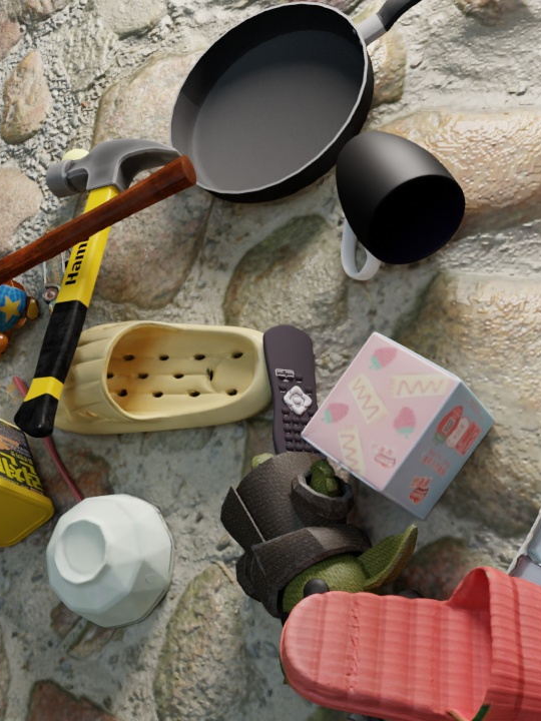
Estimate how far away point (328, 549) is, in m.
0.635
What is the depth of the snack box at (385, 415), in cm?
66.8
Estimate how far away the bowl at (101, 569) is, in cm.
79.1
